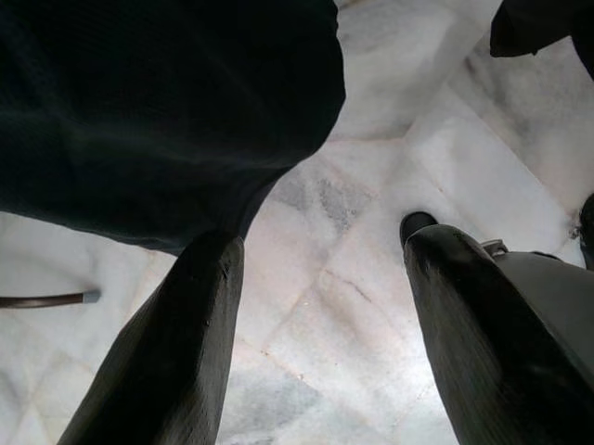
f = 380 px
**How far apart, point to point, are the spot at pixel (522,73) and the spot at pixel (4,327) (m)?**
1.12m

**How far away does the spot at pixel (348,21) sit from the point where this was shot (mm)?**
628mm

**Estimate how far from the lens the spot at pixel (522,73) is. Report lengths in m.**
0.60m

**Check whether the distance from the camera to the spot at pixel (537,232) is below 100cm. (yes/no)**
Yes

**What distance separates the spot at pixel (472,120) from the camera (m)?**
0.61m

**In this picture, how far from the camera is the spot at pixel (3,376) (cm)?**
82cm

